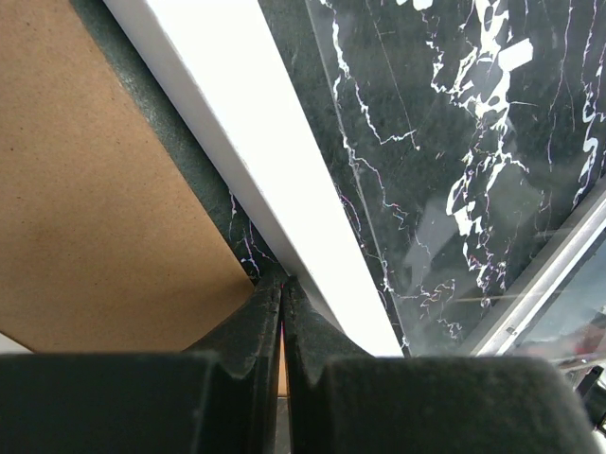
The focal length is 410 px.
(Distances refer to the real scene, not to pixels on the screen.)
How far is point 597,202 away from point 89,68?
40.5 centimetres

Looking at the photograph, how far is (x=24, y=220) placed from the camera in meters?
0.087

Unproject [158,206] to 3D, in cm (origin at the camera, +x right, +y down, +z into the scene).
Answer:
(-3.8, -0.5, 10.7)

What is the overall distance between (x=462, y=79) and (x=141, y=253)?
0.147 meters

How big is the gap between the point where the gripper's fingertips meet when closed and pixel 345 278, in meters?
0.024

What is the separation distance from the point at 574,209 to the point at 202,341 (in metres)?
0.393

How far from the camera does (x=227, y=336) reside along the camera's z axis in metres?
0.086

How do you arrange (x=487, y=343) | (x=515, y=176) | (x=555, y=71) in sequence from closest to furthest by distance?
(x=555, y=71) < (x=515, y=176) < (x=487, y=343)

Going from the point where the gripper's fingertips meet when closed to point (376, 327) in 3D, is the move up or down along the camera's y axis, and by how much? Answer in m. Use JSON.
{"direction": "down", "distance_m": 0.023}

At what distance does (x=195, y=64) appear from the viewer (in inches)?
2.99

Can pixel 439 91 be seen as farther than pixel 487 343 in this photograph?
No

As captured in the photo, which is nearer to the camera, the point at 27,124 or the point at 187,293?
the point at 27,124

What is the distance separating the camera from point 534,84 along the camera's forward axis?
0.219 m

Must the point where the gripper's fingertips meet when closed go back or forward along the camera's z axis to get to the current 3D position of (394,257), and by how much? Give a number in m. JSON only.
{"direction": "forward", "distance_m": 0.054}

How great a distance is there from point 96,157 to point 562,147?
300 millimetres

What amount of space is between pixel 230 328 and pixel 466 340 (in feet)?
0.955

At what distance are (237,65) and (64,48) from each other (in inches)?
1.35

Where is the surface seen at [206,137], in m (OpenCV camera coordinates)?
(-0.024, -0.022, 0.100)

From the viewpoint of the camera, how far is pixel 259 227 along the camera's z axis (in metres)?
0.131

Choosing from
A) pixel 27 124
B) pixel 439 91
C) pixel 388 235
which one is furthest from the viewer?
pixel 388 235

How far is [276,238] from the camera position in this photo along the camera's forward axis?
12.5 centimetres

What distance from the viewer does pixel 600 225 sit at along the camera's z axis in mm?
355

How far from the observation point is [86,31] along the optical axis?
81 millimetres

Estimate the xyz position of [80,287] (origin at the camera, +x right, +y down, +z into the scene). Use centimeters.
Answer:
(-5.7, 1.5, 10.2)

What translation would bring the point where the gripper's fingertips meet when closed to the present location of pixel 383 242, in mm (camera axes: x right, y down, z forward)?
(45, -12, 41)

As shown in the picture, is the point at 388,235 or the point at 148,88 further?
the point at 388,235

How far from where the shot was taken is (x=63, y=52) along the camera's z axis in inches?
3.13
